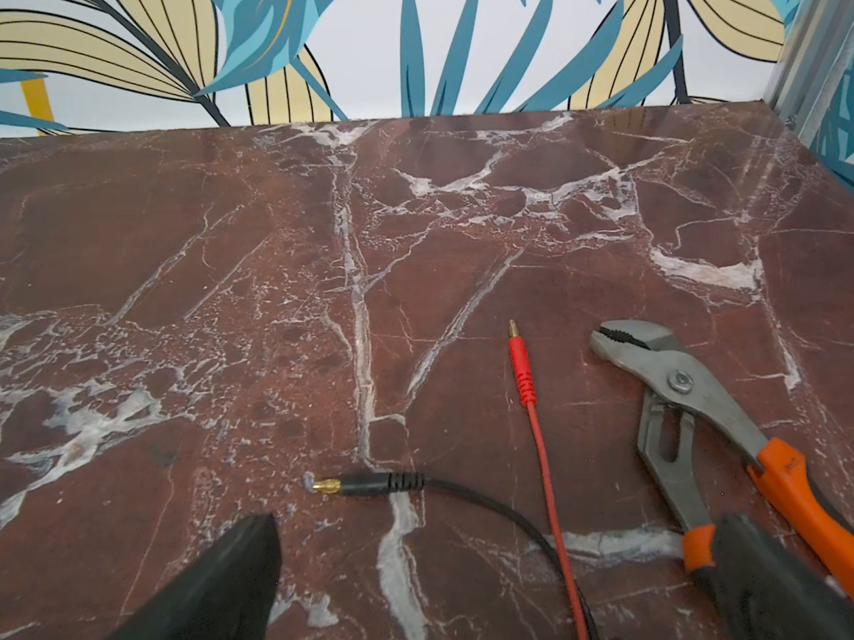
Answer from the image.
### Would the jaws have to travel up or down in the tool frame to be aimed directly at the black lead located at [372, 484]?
It's down.

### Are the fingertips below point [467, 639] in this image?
No.

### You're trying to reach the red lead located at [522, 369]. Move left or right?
Easy: right.

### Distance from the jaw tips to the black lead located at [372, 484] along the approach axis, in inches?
About 2.8 in.

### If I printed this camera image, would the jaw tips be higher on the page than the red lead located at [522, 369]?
No.

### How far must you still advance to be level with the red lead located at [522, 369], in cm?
That'd be 12.1 cm.

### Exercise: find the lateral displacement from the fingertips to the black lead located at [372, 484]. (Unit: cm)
Maybe 5.1 cm to the left.

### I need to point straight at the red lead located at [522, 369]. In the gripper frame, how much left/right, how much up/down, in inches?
Move 0.5 in to the right and 2.0 in down.

